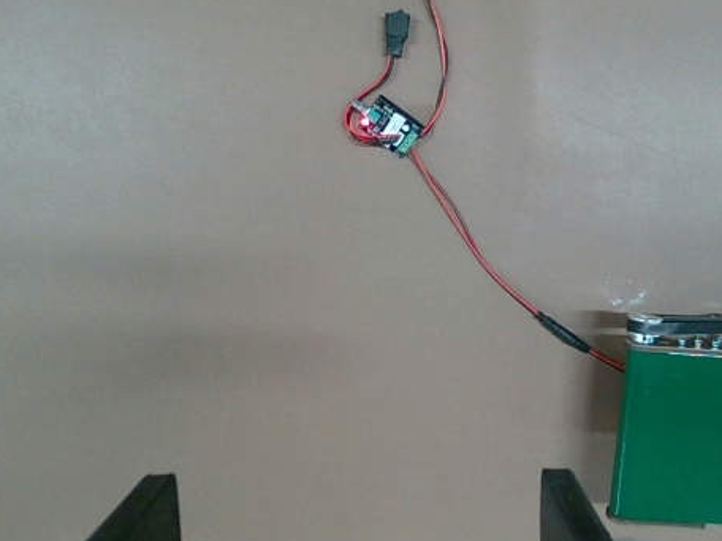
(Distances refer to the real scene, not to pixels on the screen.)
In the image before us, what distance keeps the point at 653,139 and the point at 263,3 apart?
1.212ft

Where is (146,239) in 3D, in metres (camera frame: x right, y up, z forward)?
(-0.196, 0.029, 0.577)

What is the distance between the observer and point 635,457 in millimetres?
510

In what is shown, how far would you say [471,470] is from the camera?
59.1 cm

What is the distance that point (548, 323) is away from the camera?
56.2 cm

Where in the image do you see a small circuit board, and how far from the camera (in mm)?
[390, 125], 537 mm

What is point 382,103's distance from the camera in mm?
538

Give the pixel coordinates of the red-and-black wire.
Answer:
(480, 257)

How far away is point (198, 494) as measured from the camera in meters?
0.611

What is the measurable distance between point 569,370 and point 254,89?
1.279ft

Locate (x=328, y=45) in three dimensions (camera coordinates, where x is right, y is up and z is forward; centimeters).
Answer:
(-2.8, 20.0, 54.1)

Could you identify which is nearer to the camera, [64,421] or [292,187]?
[292,187]

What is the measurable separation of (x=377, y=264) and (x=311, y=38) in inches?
8.30

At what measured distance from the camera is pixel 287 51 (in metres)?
0.544

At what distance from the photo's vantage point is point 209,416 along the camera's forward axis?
1.964ft

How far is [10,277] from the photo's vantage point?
1.937 feet

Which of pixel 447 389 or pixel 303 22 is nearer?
pixel 303 22

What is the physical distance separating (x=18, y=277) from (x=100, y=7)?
0.259m
